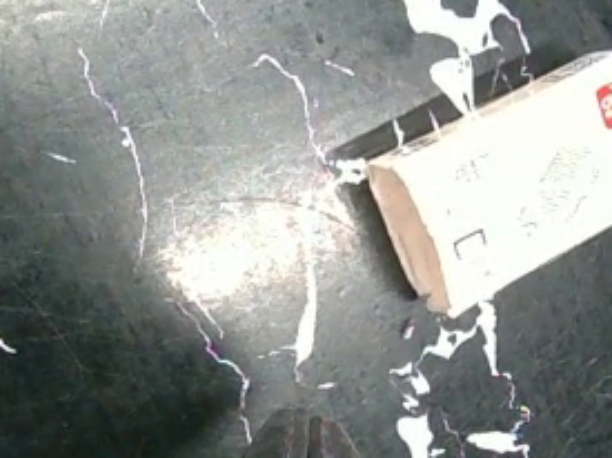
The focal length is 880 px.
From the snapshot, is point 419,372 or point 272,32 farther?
point 419,372

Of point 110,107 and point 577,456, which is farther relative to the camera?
point 577,456

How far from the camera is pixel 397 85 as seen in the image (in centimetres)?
17.3

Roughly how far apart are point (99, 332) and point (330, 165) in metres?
0.054

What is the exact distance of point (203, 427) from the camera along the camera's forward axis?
0.556 feet

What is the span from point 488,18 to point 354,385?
78 millimetres

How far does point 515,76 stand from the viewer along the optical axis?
0.595ft

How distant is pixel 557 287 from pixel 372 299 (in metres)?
0.045

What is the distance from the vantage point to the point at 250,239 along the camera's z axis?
0.167 m

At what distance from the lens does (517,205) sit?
0.164m

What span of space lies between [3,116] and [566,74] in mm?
104

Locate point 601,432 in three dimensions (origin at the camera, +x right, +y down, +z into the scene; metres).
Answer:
(0.071, 0.049, 0.203)

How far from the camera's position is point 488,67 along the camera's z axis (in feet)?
0.588

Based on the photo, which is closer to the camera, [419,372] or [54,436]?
[54,436]

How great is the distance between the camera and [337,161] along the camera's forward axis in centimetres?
17.1

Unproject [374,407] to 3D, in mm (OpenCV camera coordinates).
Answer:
(15, 38, 182)

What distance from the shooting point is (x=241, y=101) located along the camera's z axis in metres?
0.163

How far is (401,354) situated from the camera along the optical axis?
18.2 centimetres

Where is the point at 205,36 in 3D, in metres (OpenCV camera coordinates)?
(-0.018, -0.034, 0.159)
